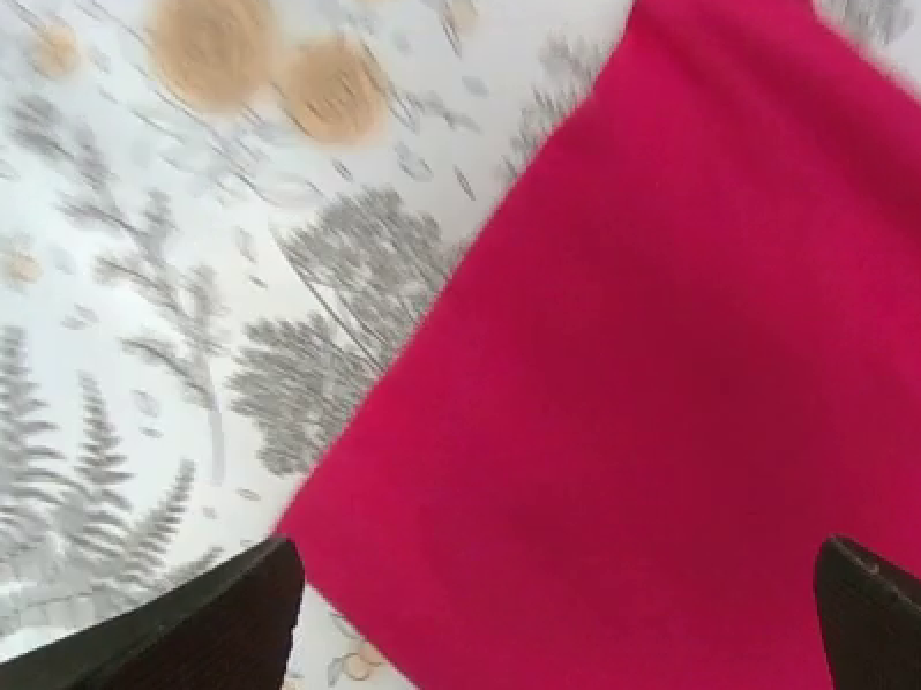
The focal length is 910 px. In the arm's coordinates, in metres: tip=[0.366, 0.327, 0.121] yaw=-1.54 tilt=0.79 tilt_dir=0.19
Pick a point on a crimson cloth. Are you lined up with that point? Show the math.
Crimson cloth: at (760, 317)
Spot straight below the gripper: (619, 480)
Offset right in the image ≈ 0.036 m
Offset up in the image ≈ 0.043 m
Image right, in the arm's axes = (cos(yaw), sin(yaw)) = (cos(-1.54), sin(-1.54)) = (0.031, -1.000)
Image up, in the arm's axes = (-sin(yaw), cos(yaw)) = (1.000, 0.031)
Move = offset right × image right + offset up × image up = 0.036 × (0.031, -1.000) + 0.043 × (1.000, 0.031) = (0.044, -0.035) m
Target = tip + move = (0.366, 0.327) + (0.044, -0.035) = (0.410, 0.292) m
Distance to move = √(0.044² + (-0.035)²) = 0.056 m
Lined up (within 0.02 m)? 0.056 ≥ 0.02, so no
